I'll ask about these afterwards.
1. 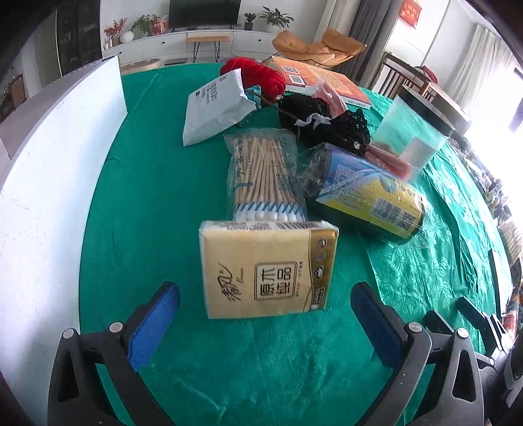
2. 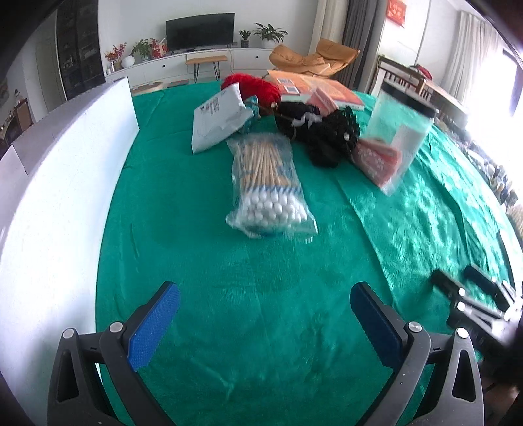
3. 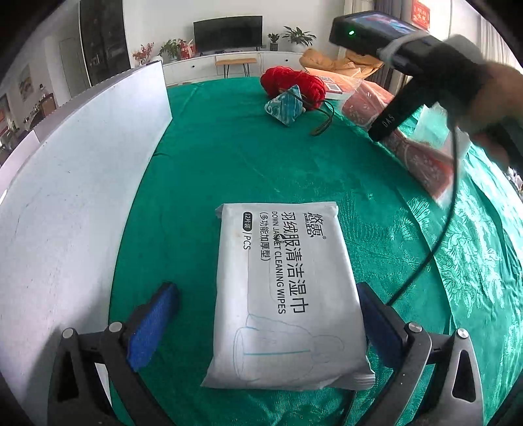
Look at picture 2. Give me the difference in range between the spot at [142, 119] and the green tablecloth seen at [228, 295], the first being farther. Roughly 143 mm.
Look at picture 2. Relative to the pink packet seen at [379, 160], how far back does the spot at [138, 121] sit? By about 67 mm.
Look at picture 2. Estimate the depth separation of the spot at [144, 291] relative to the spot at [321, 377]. About 23 mm.
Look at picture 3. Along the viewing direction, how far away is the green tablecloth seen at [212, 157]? I'd estimate 185 mm.
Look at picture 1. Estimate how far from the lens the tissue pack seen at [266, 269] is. Roughly 99 mm.
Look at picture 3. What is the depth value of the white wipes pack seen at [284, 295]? It's roughly 92 mm from the lens.
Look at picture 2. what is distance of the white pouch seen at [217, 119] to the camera About 203 mm from the camera.
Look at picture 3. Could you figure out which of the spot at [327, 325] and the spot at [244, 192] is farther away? Looks like the spot at [244, 192].
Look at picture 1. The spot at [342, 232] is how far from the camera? 168 mm.
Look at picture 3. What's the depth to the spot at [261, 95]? Roughly 297 mm from the viewpoint.
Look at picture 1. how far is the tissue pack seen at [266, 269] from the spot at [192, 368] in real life It comes to 82 mm.
